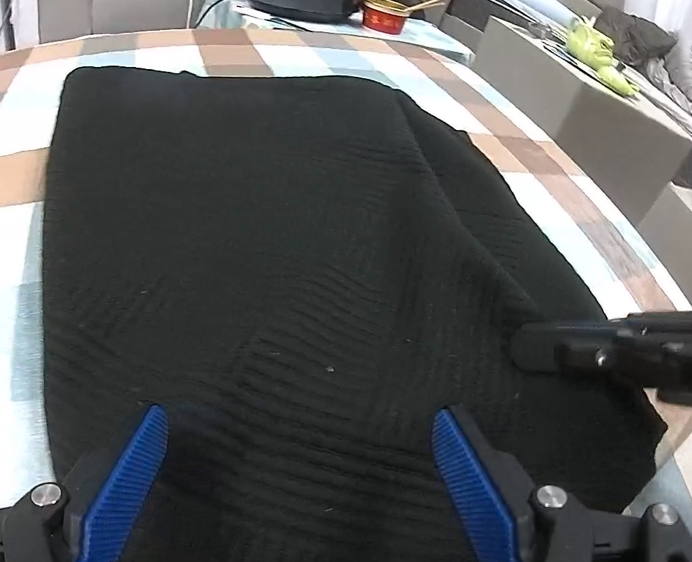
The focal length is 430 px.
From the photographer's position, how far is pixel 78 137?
0.215 metres

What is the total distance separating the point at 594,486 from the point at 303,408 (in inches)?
5.59

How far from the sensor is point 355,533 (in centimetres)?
13.0

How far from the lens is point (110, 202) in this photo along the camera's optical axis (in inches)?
7.43

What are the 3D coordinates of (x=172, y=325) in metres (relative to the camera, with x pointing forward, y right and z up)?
(0.161, -0.069, -0.018)

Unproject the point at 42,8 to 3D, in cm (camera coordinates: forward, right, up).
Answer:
(103.9, -107.8, 103.3)

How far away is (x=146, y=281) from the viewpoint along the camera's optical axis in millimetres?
170

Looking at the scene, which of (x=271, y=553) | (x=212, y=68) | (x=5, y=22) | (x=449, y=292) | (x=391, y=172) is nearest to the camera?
(x=271, y=553)

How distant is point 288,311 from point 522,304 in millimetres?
110

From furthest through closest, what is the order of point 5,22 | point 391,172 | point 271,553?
point 5,22
point 391,172
point 271,553

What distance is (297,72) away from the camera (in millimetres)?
386

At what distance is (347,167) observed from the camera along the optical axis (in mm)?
247

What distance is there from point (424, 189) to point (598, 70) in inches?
37.16

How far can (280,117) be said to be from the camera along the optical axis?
27.3 centimetres

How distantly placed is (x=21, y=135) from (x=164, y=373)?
0.246 meters

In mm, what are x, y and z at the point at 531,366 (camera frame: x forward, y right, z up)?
(177, 84, -37)

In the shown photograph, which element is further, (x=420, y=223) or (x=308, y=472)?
(x=420, y=223)

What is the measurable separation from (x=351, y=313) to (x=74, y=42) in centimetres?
47.4

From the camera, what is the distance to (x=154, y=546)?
4.26 inches

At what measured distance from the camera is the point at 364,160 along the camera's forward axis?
9.99 inches

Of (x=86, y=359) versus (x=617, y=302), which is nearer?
(x=86, y=359)

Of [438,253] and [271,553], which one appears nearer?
[271,553]

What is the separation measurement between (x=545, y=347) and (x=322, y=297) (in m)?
0.102
